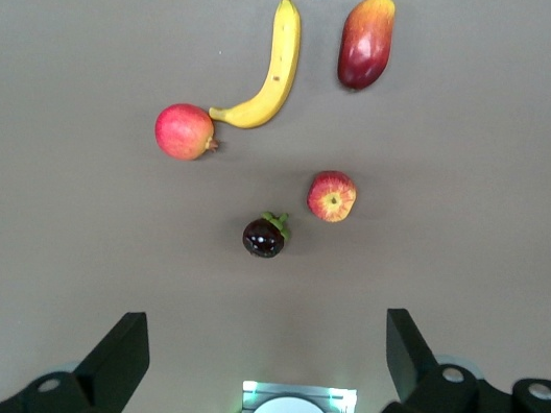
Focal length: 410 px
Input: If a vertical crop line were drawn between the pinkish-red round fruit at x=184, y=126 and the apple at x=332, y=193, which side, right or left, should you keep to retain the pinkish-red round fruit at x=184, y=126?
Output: left
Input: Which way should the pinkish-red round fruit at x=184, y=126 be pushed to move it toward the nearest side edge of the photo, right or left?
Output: left
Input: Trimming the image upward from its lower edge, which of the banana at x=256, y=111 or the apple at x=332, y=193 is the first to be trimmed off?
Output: the apple
